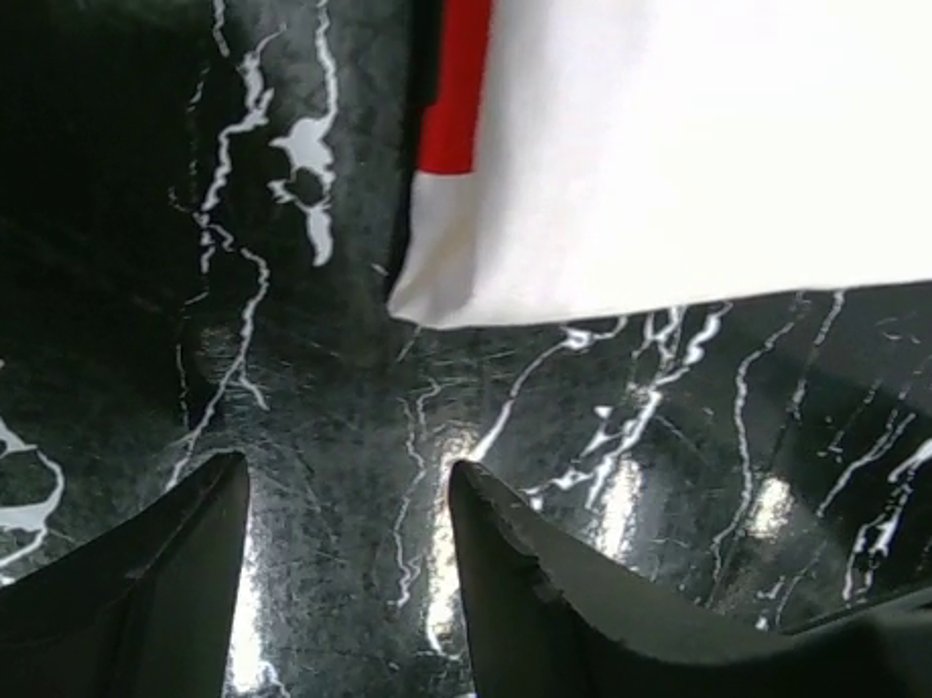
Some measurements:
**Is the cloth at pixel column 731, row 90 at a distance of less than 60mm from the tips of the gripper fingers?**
No.

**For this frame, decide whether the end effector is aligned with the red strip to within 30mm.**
No.

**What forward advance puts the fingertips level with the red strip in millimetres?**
~31mm.

